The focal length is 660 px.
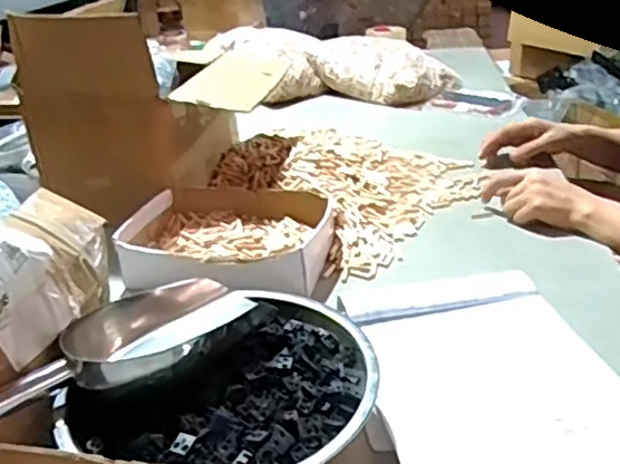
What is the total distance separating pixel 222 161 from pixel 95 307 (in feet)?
1.593

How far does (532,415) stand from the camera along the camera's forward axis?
1.819 feet

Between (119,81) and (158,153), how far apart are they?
0.102 metres

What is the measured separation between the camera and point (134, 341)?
0.567 meters

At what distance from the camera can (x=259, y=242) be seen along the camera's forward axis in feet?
2.649

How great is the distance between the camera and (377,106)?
1410 mm

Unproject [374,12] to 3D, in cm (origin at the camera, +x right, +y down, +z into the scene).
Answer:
(23.0, -78.4, 235.1)

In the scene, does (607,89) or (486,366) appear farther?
(607,89)

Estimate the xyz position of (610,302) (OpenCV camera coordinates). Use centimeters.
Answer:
(32.1, 7.6, 70.1)

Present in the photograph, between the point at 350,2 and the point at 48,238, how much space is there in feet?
6.453

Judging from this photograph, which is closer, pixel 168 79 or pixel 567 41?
pixel 168 79

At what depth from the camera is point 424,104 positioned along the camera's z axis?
4.531 ft

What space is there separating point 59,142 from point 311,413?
0.588m

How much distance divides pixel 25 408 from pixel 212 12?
4.485ft

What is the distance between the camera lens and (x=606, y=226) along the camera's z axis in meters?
0.795

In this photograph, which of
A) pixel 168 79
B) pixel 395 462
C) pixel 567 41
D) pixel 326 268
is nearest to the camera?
pixel 395 462

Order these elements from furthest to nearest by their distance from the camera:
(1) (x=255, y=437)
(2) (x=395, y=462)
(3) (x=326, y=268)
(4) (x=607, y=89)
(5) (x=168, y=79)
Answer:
(4) (x=607, y=89), (5) (x=168, y=79), (3) (x=326, y=268), (2) (x=395, y=462), (1) (x=255, y=437)

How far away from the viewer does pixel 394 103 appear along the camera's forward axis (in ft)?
4.579

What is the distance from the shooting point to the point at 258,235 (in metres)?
0.821

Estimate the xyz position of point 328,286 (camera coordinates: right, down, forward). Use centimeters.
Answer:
(2.2, 6.4, 78.0)

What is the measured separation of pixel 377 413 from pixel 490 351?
0.144 metres

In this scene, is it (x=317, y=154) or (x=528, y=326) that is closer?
(x=528, y=326)

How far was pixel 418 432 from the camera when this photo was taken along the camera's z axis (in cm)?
53.3
